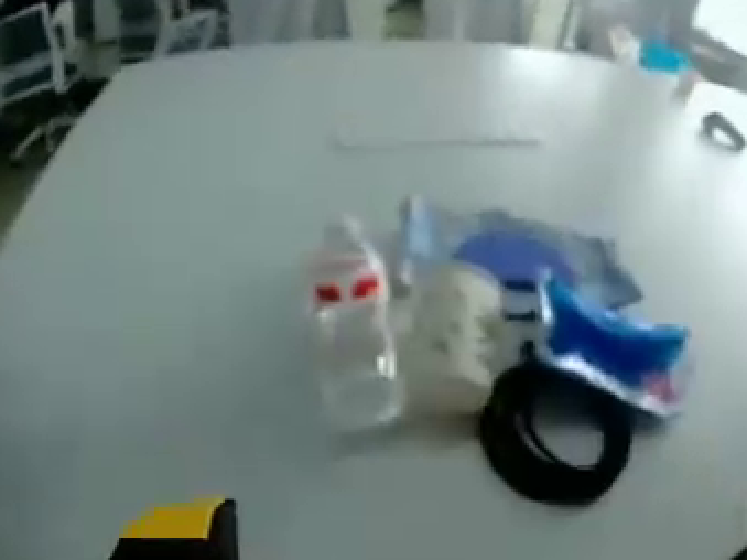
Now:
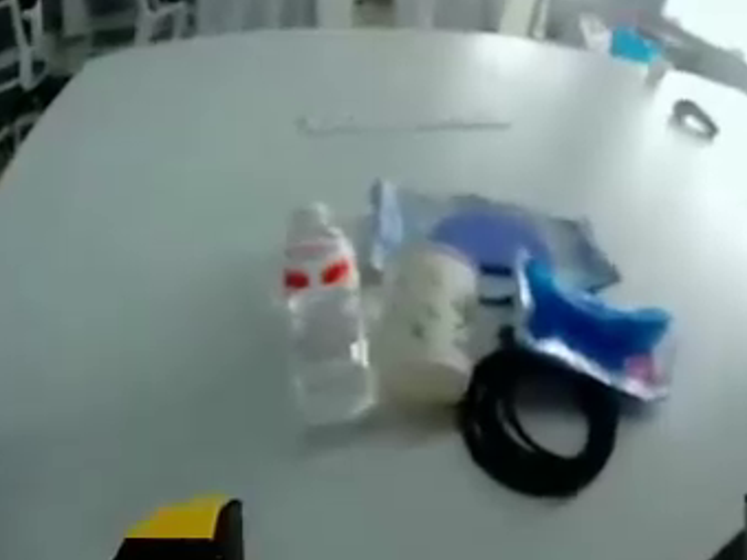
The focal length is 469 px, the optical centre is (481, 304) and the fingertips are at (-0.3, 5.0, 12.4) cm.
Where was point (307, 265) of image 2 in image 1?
[337, 279]
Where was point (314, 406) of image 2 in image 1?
[340, 414]
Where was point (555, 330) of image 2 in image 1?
[574, 346]
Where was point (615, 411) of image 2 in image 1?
[631, 425]
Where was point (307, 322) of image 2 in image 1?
[336, 334]
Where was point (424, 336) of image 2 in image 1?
[447, 350]
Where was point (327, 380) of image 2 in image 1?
[354, 390]
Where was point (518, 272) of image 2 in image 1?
[541, 290]
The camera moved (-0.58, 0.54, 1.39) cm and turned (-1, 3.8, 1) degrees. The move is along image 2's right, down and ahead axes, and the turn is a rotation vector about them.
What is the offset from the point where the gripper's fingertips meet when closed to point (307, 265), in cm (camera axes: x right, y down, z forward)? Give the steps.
Same point in image 1: (337, 279)
Lens distortion: small
Corrected for the turn = (337, 279) rotated by (1, -3.8, -1) degrees = (302, 273)
Disparity in y = 273 - 265 = 8 px, too small to triangulate
Estimated depth ~ 28.1 cm
Right of the camera ~ -11.0 cm
Down from the camera ~ -2.4 cm
Offset = (right, down, depth) - fingertips = (-11.0, -2.4, 28.1) - (-0.3, 5.0, 12.4) = (-10.7, -7.4, 15.7) cm
Would the fingertips close on that exact spot? no
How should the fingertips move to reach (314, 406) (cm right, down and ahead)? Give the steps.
Same point in image 1: (340, 414)
Lens distortion: small
Corrected for the turn = (340, 414) rotated by (1, -3.8, -1) degrees = (308, 411)
Disparity in x = 308 - 314 = -6 px, too small to triangulate
Estimated depth ~ 27.4 cm
Right of the camera ~ -10.4 cm
Down from the camera ~ 6.4 cm
Offset = (right, down, depth) - fingertips = (-10.4, 6.4, 27.4) - (-0.3, 5.0, 12.4) = (-10.1, 1.4, 15.0) cm
Would the fingertips close on that exact spot? no
